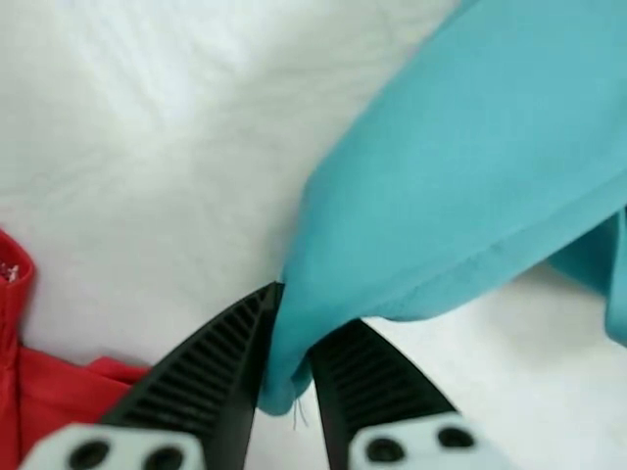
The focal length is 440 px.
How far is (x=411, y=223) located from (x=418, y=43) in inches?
2.19

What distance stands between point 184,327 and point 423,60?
0.13 m

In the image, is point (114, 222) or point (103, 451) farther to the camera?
point (114, 222)

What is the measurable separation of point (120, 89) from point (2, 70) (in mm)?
42

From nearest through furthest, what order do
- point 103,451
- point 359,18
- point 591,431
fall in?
point 103,451, point 359,18, point 591,431

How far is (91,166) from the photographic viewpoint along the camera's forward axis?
0.514 ft

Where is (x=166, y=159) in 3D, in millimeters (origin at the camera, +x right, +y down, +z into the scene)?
(-51, -26, 153)

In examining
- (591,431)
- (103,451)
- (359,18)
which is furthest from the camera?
(591,431)

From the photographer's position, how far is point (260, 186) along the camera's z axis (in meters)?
0.15

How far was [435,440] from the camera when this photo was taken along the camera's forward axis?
2.93 inches

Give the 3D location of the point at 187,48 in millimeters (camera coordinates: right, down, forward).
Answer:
(-40, -59, 141)

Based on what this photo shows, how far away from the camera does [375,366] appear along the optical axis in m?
0.10

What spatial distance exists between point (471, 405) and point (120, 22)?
18.5 centimetres

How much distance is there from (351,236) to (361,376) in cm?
4.3

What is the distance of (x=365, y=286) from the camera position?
0.12m

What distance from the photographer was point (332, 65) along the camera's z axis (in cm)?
13.9

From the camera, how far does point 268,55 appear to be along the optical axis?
0.458 ft

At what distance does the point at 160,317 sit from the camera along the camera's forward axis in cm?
17.3

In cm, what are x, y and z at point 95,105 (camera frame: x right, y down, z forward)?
(-7.3, -4.4, 15.0)

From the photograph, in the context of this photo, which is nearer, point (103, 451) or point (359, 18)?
point (103, 451)

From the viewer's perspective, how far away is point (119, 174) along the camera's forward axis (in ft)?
0.51

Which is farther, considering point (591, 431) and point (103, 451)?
point (591, 431)

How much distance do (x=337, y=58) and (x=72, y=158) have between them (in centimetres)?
9.8
